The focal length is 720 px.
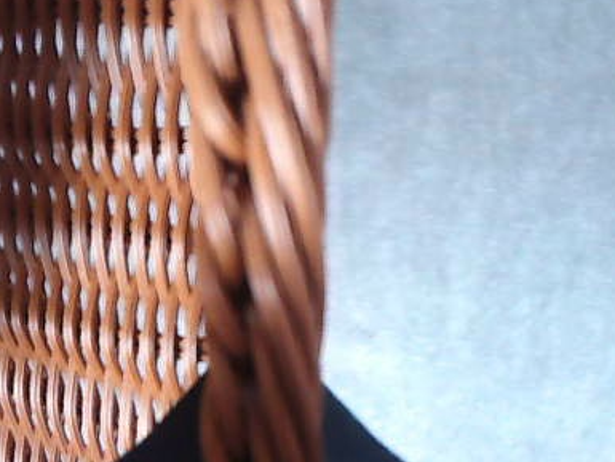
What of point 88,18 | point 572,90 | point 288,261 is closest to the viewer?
point 288,261

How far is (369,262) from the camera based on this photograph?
0.318 m

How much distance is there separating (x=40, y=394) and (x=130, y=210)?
0.058m

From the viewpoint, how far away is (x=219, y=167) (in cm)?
8.0

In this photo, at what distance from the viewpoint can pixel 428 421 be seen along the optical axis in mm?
316

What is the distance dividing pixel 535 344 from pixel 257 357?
9.24 inches

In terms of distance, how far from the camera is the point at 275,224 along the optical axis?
78mm

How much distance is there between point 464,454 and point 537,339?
2.38 inches

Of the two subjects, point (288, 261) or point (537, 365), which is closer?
point (288, 261)

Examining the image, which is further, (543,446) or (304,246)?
(543,446)

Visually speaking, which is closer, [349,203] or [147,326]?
[147,326]

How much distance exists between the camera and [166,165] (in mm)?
170

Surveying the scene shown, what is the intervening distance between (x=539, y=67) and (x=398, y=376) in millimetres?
140

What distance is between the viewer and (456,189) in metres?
0.298

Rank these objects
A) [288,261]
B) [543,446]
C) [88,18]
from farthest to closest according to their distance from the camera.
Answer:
[543,446]
[88,18]
[288,261]

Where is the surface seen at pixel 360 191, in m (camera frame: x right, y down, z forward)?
(0.023, -0.017, 0.315)

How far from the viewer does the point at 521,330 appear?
0.295 m

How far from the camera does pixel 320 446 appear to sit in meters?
0.085

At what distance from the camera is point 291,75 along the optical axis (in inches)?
2.95

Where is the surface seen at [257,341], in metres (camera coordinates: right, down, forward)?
(-0.006, 0.012, 0.081)

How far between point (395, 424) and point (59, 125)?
20.8 cm

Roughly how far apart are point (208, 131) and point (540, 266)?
234mm

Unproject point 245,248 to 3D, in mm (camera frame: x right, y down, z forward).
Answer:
(-7, 2, 80)
